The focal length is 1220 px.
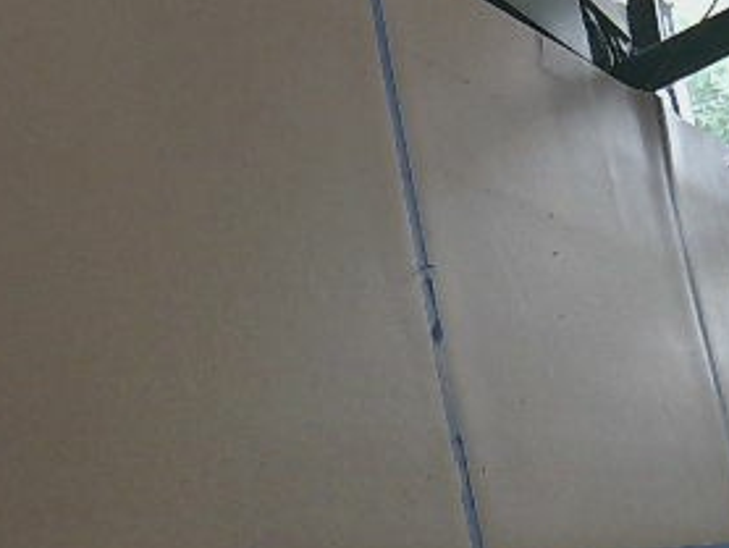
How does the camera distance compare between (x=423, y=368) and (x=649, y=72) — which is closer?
(x=423, y=368)

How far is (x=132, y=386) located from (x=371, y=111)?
271 mm

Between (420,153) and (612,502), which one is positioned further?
(612,502)

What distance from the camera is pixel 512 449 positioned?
70.5 centimetres

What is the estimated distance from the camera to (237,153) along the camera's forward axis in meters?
0.60

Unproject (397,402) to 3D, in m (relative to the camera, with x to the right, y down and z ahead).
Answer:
(0.017, 0.067, 0.632)

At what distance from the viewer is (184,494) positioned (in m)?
0.50

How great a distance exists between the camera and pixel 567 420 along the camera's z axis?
771 millimetres

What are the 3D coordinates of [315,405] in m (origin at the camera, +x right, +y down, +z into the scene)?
(-0.023, 0.063, 0.579)

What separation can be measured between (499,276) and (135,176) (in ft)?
0.96

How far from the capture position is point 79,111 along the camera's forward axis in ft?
1.72

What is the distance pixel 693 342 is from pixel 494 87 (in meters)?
0.29

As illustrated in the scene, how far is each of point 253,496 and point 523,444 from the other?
0.24 meters

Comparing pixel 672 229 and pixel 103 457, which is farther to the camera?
pixel 672 229

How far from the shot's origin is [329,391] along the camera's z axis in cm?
59.0

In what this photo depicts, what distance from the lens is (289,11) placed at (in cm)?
67.4

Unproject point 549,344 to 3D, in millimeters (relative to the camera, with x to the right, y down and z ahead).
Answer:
(120, 46, 786)

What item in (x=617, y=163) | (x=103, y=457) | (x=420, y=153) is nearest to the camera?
(x=103, y=457)

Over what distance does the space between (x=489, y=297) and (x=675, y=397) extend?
24.7cm

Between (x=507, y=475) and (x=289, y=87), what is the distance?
249 millimetres

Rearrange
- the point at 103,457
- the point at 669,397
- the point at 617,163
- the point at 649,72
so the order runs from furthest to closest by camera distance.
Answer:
the point at 649,72 > the point at 617,163 > the point at 669,397 > the point at 103,457

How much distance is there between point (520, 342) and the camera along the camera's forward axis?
0.76m

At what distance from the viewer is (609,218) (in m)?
0.93
